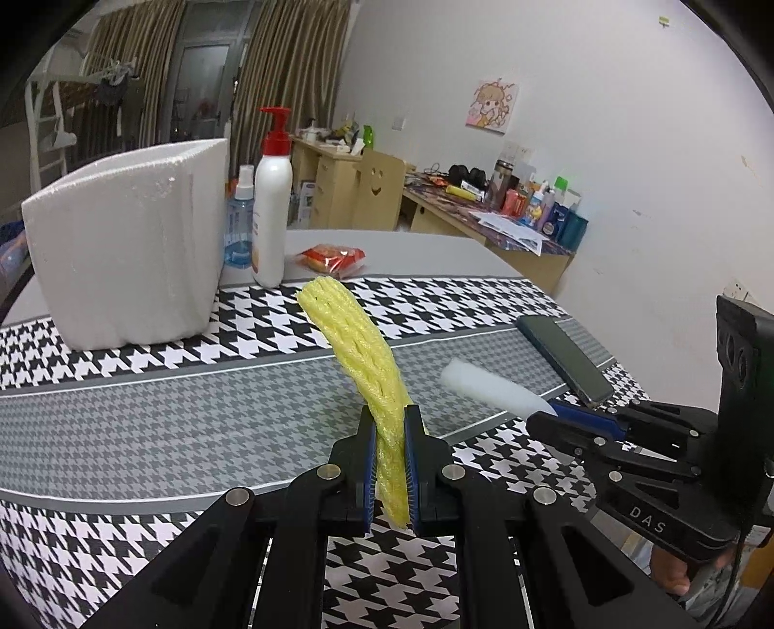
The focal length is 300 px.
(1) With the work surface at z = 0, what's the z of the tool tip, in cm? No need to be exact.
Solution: 8
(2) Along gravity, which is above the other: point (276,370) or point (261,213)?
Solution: point (261,213)
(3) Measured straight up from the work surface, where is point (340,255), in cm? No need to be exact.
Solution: 2
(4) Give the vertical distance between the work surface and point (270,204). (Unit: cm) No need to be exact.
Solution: 10
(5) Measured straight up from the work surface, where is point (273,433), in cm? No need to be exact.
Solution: 0
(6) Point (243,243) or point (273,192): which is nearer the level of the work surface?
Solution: point (243,243)
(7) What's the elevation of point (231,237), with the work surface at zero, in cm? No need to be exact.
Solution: 3
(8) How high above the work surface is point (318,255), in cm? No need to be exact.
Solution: 2
